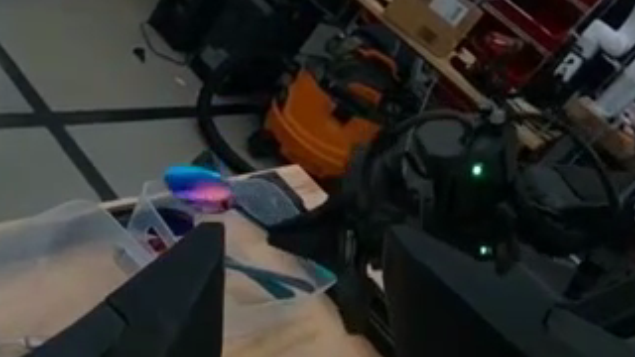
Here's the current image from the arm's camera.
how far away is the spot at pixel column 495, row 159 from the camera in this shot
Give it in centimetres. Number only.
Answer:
51.8
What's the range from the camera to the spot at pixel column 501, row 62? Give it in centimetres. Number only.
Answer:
290.1
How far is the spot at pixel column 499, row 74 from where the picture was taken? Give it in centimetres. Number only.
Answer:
288.0
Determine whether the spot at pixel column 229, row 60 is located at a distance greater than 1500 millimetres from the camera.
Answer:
yes
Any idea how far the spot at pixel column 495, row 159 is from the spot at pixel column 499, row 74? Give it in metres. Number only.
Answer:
2.489
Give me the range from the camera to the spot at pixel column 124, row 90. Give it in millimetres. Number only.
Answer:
2581
